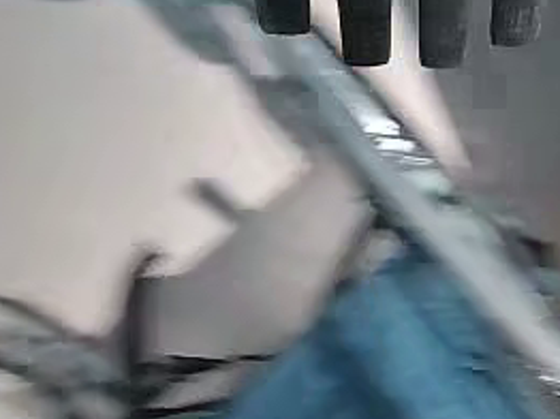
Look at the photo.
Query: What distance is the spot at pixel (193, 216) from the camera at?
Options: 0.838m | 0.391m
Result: 0.838m
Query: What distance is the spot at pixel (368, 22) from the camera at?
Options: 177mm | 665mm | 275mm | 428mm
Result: 177mm
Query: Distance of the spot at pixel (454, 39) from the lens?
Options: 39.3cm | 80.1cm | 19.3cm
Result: 19.3cm
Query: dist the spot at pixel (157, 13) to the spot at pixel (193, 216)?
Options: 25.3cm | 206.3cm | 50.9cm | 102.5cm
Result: 25.3cm
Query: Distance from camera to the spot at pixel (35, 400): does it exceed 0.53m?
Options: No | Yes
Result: Yes
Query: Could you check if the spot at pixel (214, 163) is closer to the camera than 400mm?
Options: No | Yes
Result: No
